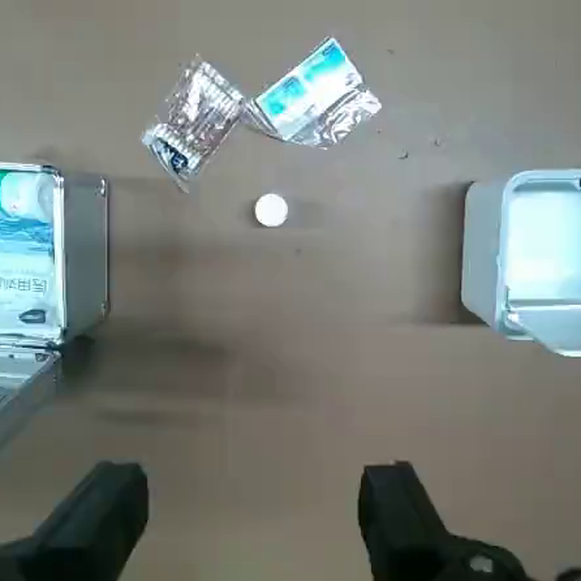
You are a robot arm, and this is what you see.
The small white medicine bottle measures 4 cm across.
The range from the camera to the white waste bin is 54 cm.
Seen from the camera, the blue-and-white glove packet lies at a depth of 52 cm.
